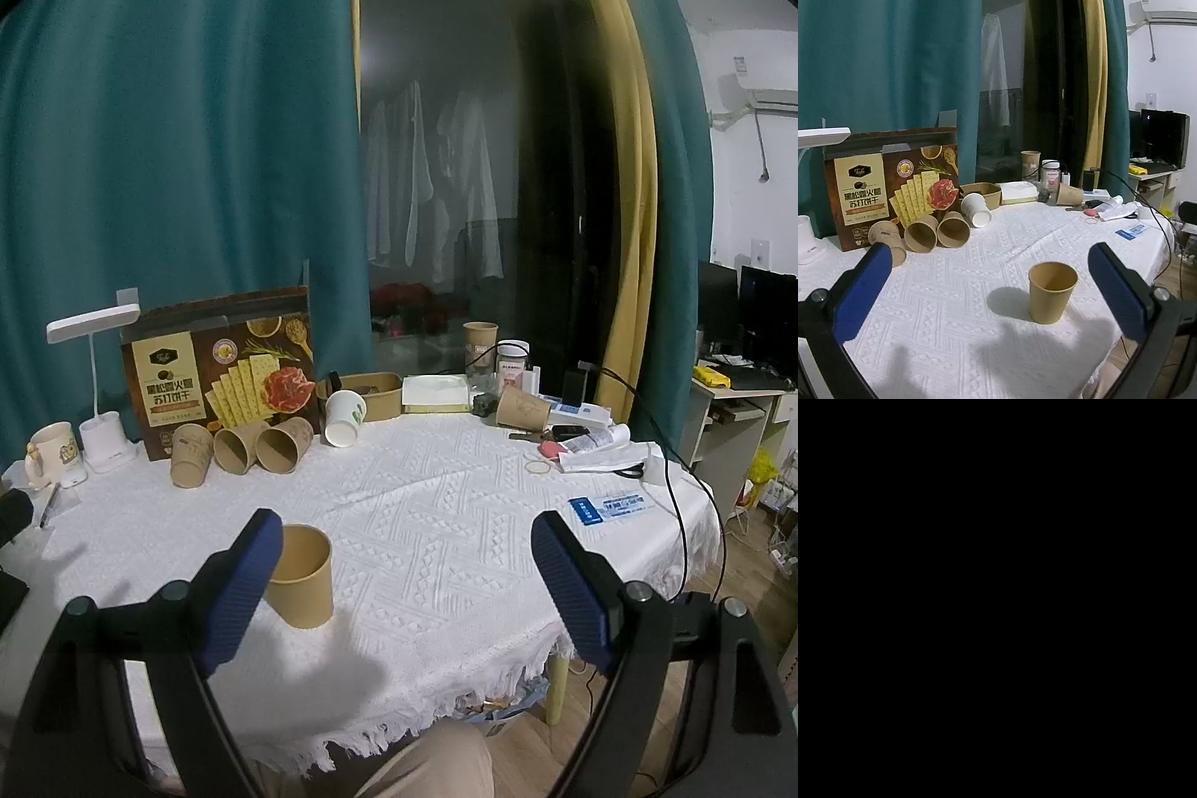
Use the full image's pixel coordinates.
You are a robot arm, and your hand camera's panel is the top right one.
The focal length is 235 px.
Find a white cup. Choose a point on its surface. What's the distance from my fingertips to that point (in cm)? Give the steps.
Where the fingertips would meet: at (988, 237), depth ~ 13.1 cm
White cup: at (977, 209), depth ~ 61.0 cm
Forward = object depth - fingertip depth = 61.0 - 13.1 = 47.9 cm
Right of the fingertips ~ -3.1 cm
Down from the fingertips ~ 5.3 cm
Distance = sqrt(forward**2 + right**2 + down**2) = sqrt(47.9**2 + (-3.1)**2 + 5.3**2) = 48.3 cm
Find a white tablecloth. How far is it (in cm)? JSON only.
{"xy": [954, 298], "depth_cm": 35.7}
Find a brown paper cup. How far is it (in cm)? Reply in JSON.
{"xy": [1051, 292], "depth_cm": 26.7}
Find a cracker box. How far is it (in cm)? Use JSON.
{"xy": [893, 187], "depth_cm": 51.1}
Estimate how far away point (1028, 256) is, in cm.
48.3
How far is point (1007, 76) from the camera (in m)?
1.540
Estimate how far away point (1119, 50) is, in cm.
104.1
